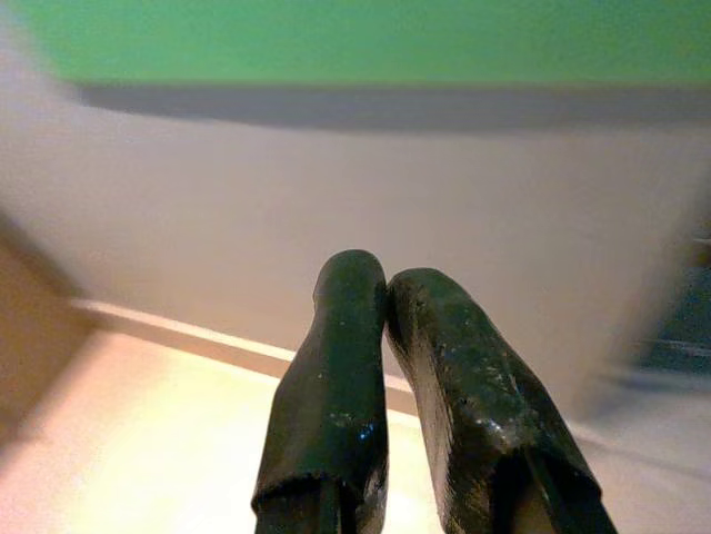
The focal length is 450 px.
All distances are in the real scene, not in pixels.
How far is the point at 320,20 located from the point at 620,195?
23.6 cm

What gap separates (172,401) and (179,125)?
0.602m

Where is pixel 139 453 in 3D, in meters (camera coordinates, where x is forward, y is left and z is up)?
(0.809, 0.374, -0.345)

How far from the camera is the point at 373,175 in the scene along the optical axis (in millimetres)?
386

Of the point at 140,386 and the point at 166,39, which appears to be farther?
the point at 140,386

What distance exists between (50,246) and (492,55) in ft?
2.738

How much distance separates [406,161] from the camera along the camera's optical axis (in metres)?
0.361

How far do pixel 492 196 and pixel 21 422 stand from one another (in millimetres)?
982

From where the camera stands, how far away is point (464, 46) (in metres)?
0.266

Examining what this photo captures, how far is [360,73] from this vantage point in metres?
0.306

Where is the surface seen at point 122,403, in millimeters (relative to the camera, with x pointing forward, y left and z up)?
(866, 432, -273)

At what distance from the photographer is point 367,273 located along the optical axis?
0.091 meters

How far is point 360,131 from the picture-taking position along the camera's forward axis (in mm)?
354

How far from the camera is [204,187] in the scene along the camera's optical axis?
1.615 ft

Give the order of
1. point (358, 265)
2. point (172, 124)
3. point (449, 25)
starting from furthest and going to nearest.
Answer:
point (172, 124) → point (449, 25) → point (358, 265)

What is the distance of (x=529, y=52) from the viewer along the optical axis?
256 millimetres

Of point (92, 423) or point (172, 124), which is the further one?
point (92, 423)

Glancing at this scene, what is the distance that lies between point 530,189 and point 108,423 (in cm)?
85.3

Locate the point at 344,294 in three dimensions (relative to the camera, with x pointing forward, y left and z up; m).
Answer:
(0.082, 0.001, -0.006)

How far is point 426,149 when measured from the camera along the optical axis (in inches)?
13.54

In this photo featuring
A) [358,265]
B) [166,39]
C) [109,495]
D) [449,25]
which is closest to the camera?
[358,265]

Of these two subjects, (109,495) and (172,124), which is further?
(109,495)

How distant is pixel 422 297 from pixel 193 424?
0.847m
